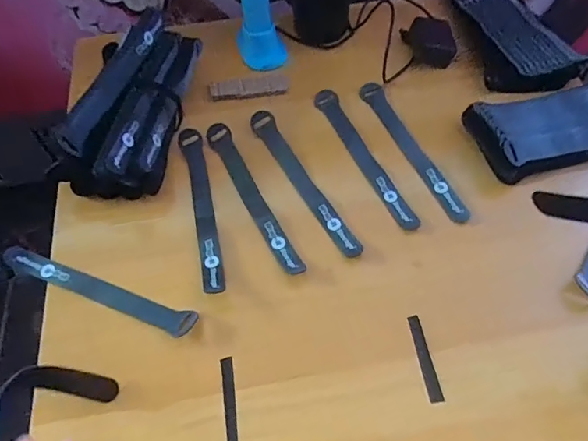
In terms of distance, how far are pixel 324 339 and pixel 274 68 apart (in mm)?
364

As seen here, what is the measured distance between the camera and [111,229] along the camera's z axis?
47.6 cm

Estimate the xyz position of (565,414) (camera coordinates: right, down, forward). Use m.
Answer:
(0.224, 0.160, 0.384)

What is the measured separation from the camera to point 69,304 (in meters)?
0.42

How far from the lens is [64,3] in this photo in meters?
0.68

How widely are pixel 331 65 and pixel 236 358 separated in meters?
0.39

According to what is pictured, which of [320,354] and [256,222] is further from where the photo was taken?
[256,222]

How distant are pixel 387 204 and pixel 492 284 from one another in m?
0.12

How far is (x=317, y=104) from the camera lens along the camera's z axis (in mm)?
555

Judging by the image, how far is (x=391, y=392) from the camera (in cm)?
38.3

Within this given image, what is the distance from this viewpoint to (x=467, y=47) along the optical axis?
0.60 m

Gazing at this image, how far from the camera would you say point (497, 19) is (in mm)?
624

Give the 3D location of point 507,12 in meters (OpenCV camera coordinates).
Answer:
(0.290, -0.284, 0.634)

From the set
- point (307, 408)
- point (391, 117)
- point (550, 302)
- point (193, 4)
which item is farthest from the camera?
point (193, 4)

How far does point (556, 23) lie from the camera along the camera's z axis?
2.759 ft

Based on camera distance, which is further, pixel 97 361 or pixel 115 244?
pixel 115 244

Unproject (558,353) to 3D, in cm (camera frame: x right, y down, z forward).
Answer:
(22.6, 11.4, 39.8)

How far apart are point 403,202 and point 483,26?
0.31 metres

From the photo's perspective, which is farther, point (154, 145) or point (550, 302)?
point (154, 145)

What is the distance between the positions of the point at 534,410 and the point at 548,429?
0.054 ft

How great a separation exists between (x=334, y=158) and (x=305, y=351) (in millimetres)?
210

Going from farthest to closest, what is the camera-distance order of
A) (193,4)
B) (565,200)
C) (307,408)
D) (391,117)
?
(193,4)
(391,117)
(307,408)
(565,200)

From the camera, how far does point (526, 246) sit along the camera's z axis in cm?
43.3
